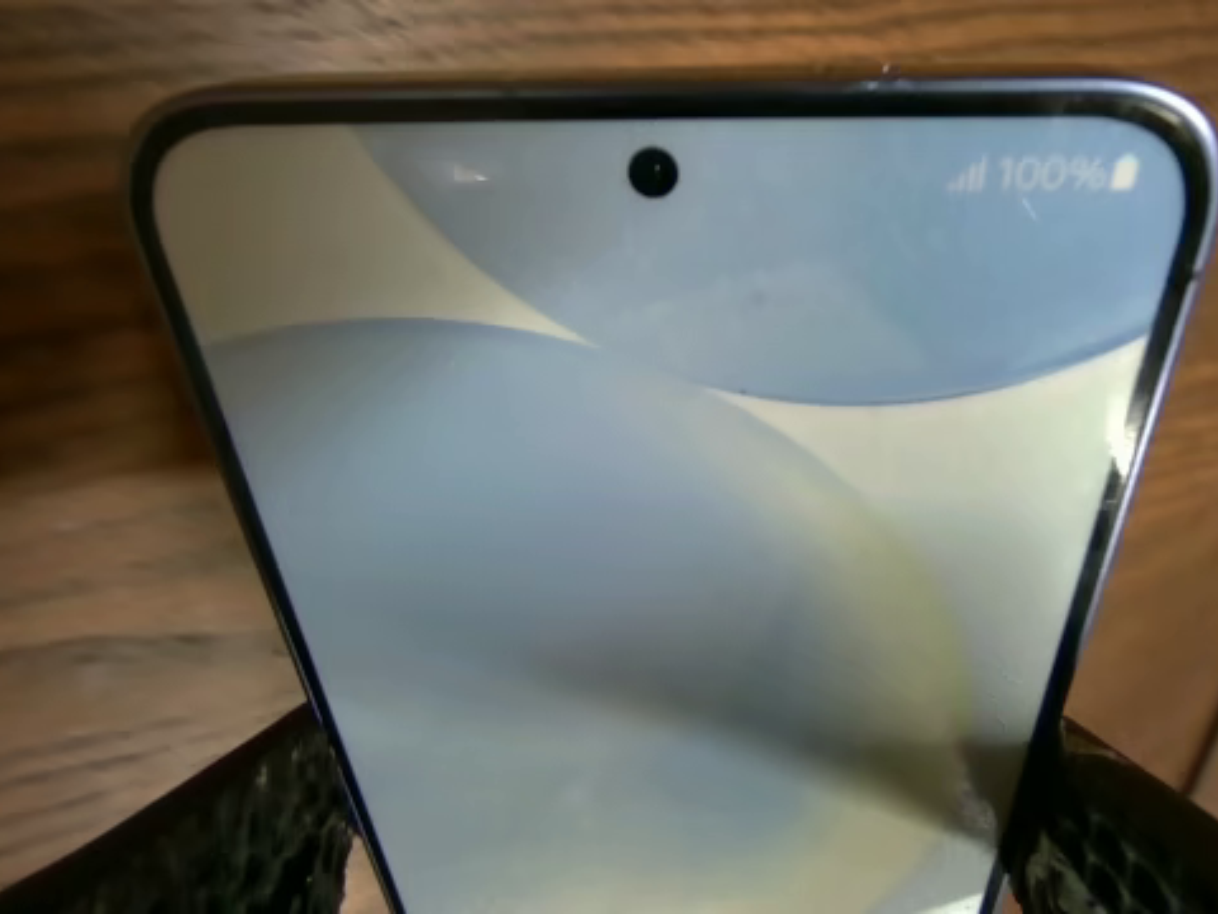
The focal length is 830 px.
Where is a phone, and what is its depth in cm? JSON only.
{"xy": [678, 364], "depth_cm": 6.8}
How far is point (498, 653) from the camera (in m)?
0.082
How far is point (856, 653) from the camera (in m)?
0.082
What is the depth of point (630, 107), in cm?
5.9
